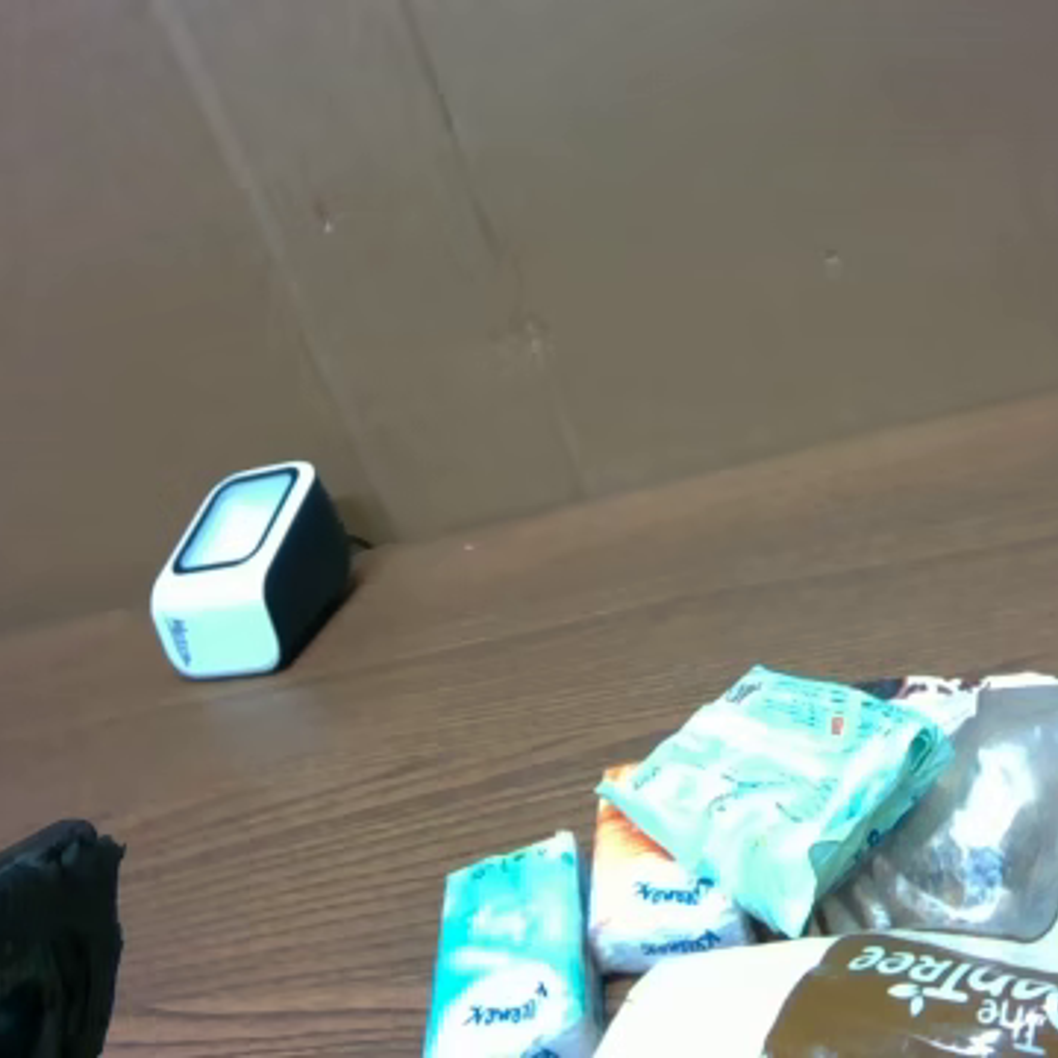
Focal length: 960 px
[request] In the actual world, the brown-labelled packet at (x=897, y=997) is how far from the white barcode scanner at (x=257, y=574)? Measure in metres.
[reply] approx. 0.452 m
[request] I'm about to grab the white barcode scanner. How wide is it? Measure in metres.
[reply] approx. 0.136 m
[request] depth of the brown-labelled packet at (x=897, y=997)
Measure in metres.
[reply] approx. 0.198 m
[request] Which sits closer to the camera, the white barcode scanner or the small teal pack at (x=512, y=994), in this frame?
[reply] the small teal pack
